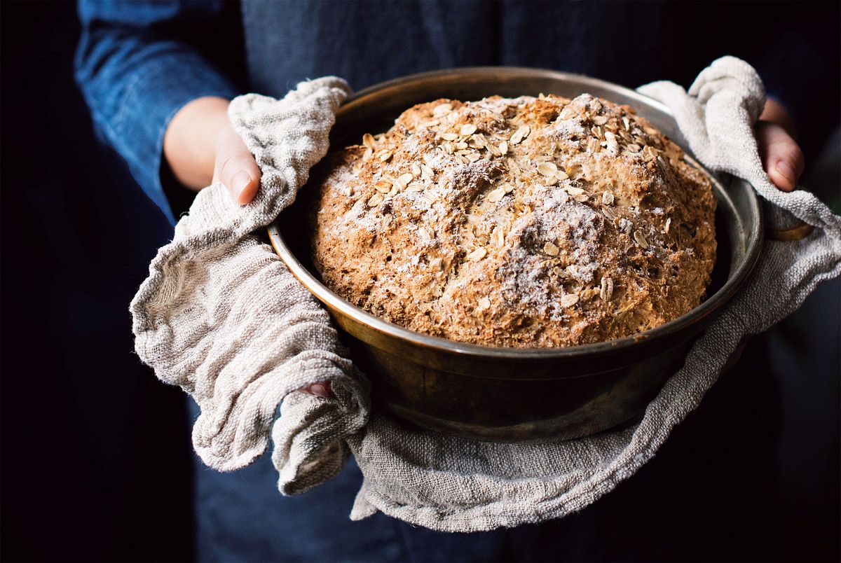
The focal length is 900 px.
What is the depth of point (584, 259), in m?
0.473
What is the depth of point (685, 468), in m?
0.668
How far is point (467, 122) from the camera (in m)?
0.531
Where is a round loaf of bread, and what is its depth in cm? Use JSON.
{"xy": [516, 222], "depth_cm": 48.3}
